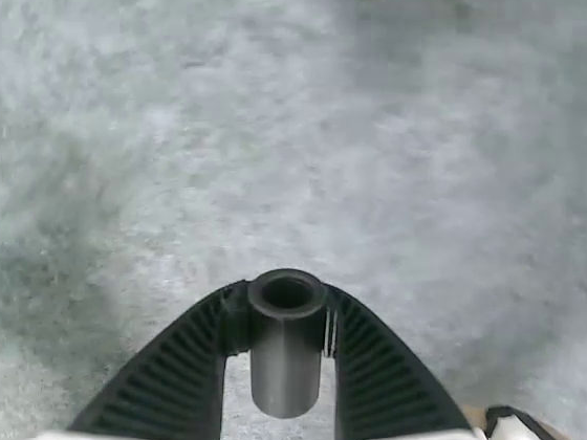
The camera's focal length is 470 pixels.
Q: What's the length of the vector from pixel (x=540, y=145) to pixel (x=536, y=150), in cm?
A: 0.3 cm
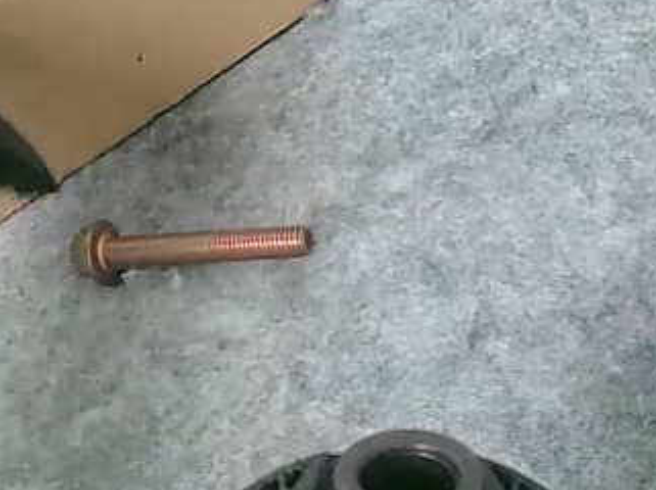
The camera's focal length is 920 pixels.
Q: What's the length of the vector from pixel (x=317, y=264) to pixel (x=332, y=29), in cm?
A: 9.4 cm
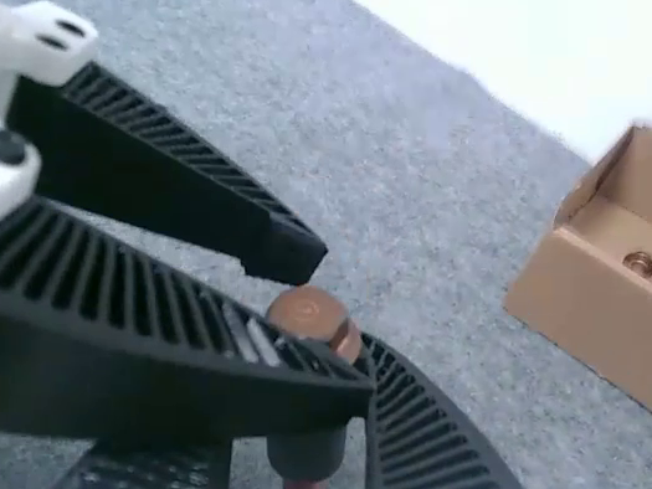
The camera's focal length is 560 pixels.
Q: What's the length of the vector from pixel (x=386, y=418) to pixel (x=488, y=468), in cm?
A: 2.1 cm
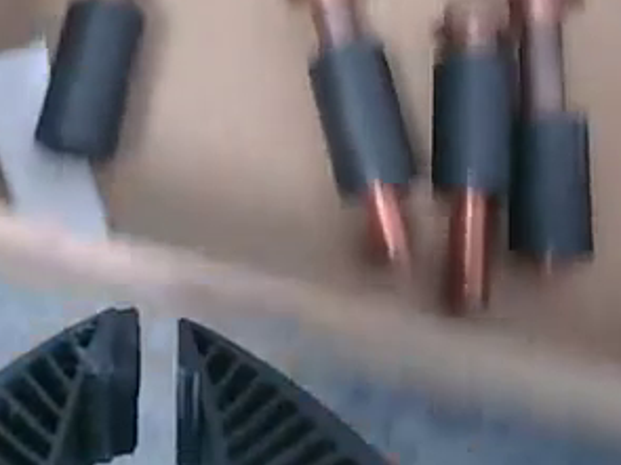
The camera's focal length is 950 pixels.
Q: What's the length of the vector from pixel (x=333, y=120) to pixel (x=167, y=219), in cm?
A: 4.4 cm
